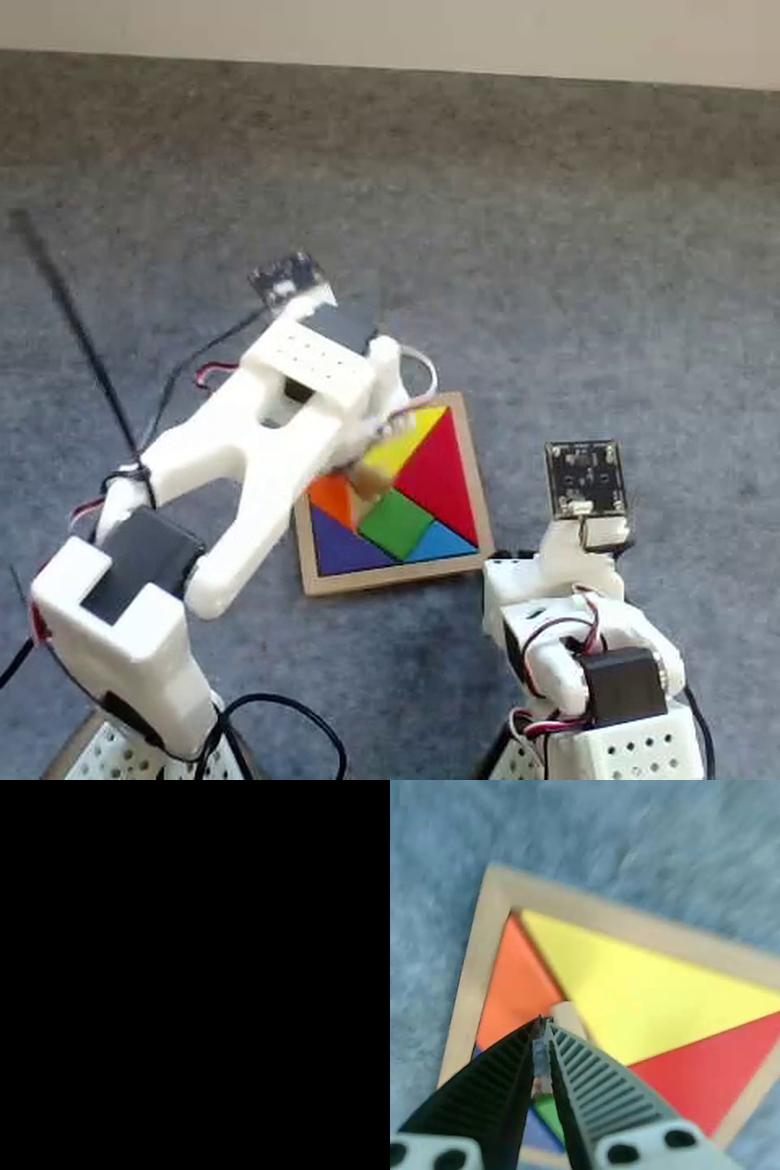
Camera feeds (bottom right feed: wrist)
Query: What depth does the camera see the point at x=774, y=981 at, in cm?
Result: about 13 cm
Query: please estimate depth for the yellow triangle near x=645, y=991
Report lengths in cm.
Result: about 13 cm
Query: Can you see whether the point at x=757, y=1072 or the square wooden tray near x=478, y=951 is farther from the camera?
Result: the point at x=757, y=1072
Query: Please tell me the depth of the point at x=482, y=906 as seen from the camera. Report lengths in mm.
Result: about 119 mm
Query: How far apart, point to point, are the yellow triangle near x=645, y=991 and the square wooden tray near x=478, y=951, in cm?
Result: about 6 cm
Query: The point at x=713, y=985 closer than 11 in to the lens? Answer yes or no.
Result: yes
